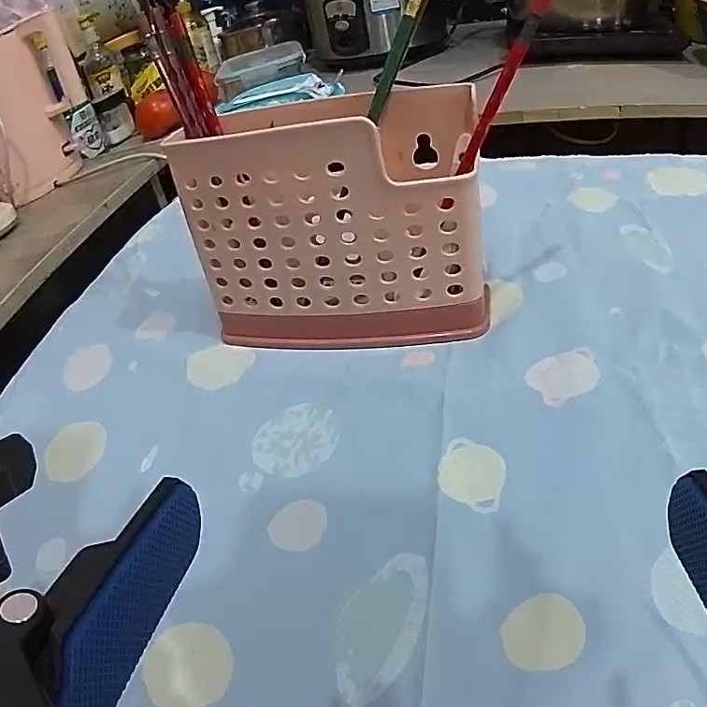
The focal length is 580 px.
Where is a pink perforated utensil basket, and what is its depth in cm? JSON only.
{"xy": [337, 230], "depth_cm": 32.4}
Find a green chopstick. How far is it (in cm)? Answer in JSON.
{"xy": [398, 40], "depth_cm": 31.0}
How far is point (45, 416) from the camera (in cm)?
34.7
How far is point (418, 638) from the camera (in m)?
0.214
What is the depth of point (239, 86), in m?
0.812
